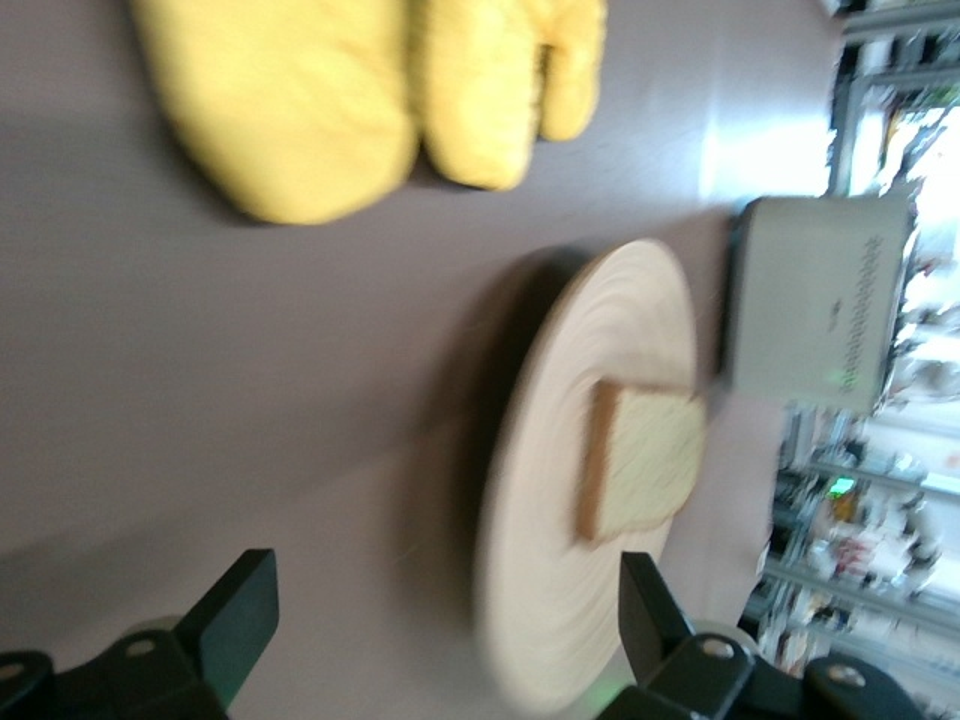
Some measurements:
Ignoring sideways offset, the bread at pixel column 648, row 431 is ahead of the fingertips along the gripper's axis by 25.9 centimeters.
The side of the gripper that the bread at pixel column 648, row 431 is on is the right.
